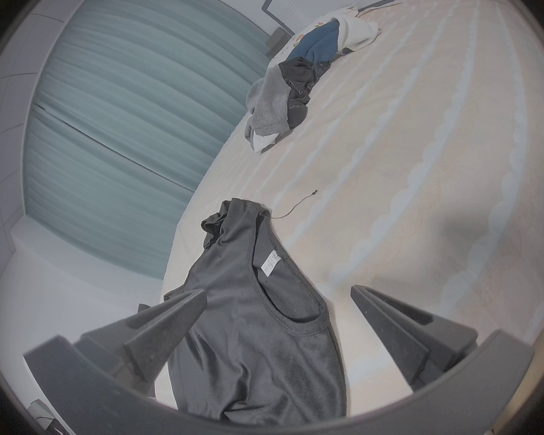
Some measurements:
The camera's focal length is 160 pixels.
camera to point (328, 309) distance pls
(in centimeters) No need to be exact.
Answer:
13 centimeters.
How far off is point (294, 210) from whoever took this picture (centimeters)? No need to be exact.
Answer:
21 centimeters.
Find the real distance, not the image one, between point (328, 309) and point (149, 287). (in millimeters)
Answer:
2747 millimeters.
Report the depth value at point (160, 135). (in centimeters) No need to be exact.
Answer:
115 centimeters.
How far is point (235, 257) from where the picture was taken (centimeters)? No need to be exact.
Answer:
28 centimeters.
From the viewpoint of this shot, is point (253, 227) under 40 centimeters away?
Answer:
Yes.
